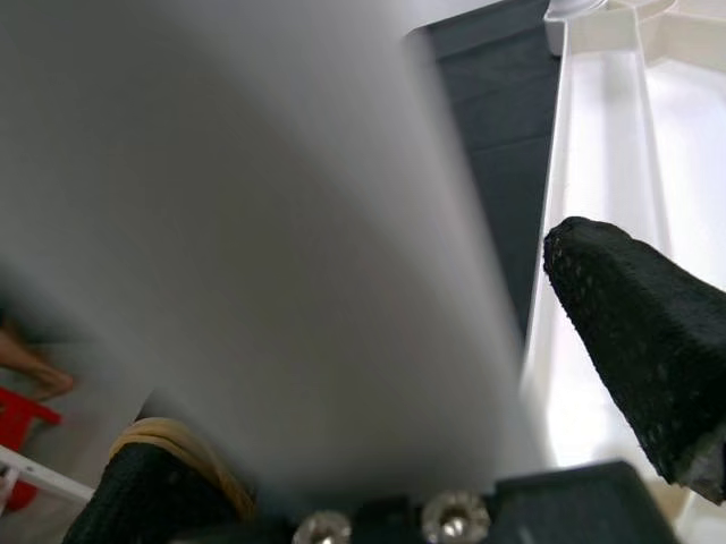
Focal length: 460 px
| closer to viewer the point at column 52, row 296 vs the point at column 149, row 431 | the point at column 52, row 296 |
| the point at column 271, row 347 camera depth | 6.5 cm |
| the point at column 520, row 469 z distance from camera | 8.1 cm |
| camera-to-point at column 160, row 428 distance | 8.4 cm |
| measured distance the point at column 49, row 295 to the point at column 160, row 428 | 3.3 cm |
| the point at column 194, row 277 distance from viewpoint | 6.1 cm |
